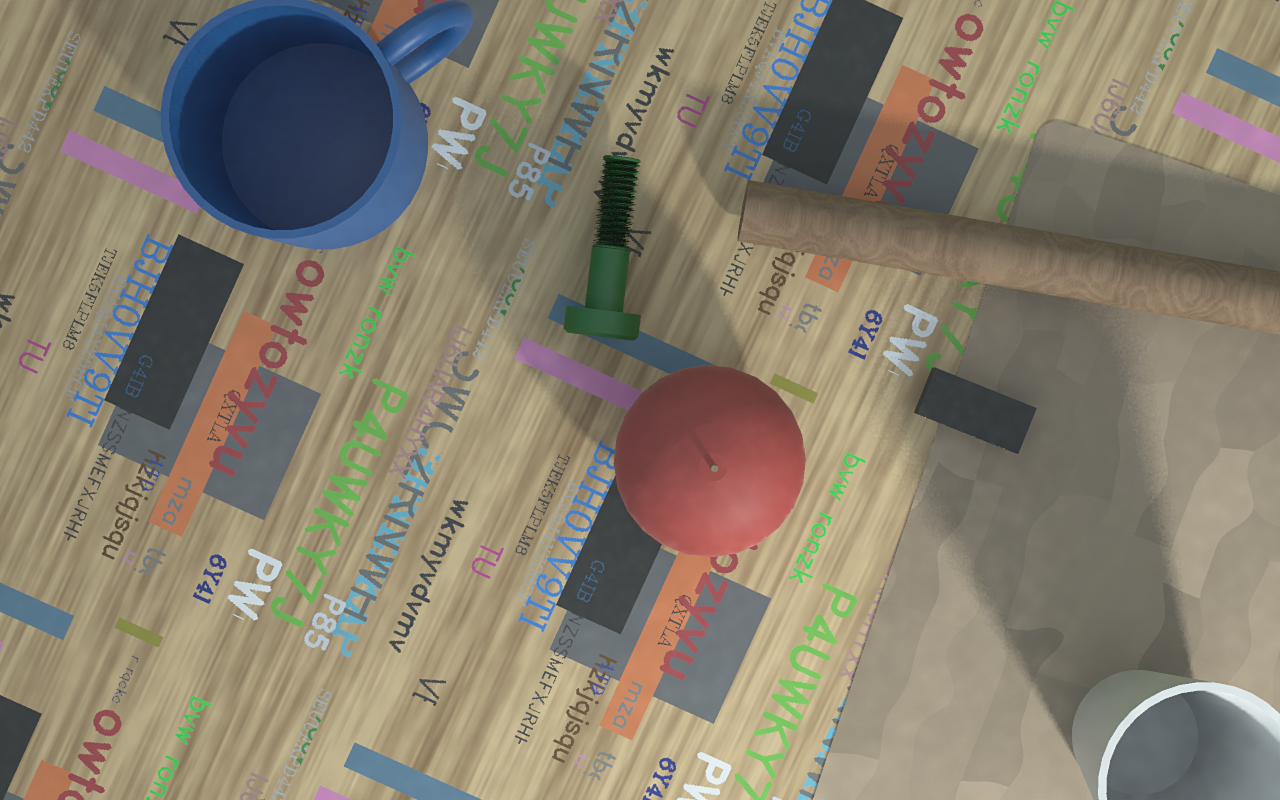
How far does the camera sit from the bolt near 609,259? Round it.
78 cm
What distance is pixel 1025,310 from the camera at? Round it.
81 cm
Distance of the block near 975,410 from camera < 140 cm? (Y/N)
Y
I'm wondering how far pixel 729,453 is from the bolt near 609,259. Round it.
10 cm
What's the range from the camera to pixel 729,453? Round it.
74 cm
